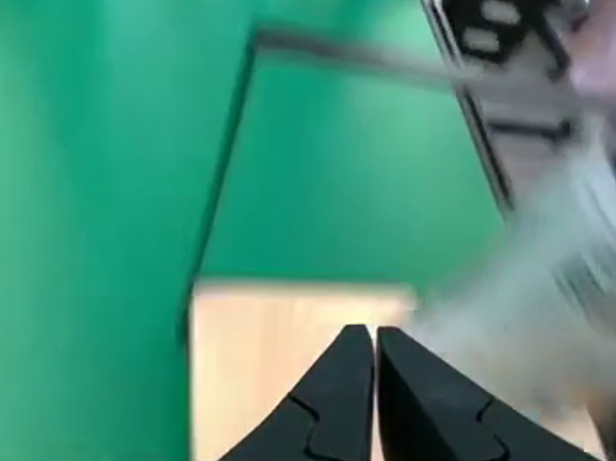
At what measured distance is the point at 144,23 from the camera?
0.385m

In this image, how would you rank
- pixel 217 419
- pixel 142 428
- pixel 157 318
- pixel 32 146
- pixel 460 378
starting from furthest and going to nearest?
pixel 32 146, pixel 157 318, pixel 142 428, pixel 217 419, pixel 460 378

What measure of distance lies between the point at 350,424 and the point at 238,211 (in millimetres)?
269

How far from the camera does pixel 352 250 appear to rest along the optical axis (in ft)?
1.117

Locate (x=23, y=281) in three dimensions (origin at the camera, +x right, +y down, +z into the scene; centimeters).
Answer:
(-13.3, 2.4, 27.0)

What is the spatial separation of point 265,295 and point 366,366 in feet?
0.560

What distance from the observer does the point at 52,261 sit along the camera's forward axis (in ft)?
0.918

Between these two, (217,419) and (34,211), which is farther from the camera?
(34,211)

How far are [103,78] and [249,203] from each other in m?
0.117

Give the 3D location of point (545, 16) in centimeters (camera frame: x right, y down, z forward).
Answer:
(28.2, -25.3, 68.2)

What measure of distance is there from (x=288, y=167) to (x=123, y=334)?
14.5cm

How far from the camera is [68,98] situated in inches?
13.13

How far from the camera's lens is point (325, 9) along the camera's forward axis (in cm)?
45.6

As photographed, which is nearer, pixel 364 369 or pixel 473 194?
pixel 364 369

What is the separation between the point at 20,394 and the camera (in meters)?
0.243

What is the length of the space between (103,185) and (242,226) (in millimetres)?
77

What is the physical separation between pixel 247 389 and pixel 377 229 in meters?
0.156

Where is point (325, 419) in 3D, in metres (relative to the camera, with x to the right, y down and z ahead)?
(0.002, 0.023, 0.068)

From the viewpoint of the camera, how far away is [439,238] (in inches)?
14.50

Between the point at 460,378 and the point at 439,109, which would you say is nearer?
the point at 460,378

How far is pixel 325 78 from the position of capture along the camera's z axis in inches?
16.25

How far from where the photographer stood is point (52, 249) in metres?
0.283

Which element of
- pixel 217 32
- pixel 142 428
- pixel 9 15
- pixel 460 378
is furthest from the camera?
pixel 217 32
